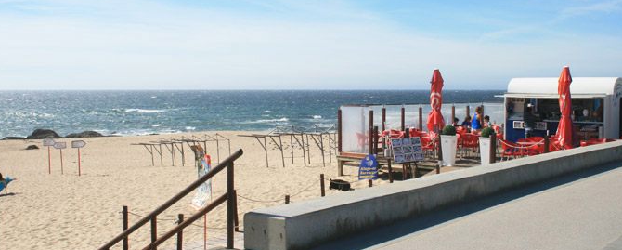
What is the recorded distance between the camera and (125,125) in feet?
205

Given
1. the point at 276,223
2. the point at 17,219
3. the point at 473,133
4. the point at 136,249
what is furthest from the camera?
the point at 473,133

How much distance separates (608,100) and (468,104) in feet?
18.0

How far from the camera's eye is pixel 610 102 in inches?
602

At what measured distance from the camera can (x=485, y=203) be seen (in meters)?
6.75

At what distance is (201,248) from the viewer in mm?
8522

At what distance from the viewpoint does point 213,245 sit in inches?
318

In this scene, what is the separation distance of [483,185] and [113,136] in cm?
4436

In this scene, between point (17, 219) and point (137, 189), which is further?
point (137, 189)

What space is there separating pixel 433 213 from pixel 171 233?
289 cm

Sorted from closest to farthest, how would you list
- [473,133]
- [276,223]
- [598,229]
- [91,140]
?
[276,223], [598,229], [473,133], [91,140]

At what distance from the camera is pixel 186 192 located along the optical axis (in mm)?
5327

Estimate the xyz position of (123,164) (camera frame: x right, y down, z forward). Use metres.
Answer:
(-8.00, 1.72, 24.80)

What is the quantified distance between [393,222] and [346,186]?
809 centimetres

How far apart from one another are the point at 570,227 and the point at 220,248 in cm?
348

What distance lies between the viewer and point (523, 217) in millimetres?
6063

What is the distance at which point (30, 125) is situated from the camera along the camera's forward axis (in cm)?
6280

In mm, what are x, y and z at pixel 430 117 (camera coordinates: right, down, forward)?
(3243, -201, 15346)

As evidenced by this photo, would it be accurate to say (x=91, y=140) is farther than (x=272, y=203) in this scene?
Yes

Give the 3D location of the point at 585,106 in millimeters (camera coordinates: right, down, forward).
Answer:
(7913, -537, 16092)

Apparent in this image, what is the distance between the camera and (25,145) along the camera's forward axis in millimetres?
38257

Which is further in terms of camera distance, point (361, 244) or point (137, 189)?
point (137, 189)

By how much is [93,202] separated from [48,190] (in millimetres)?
3062
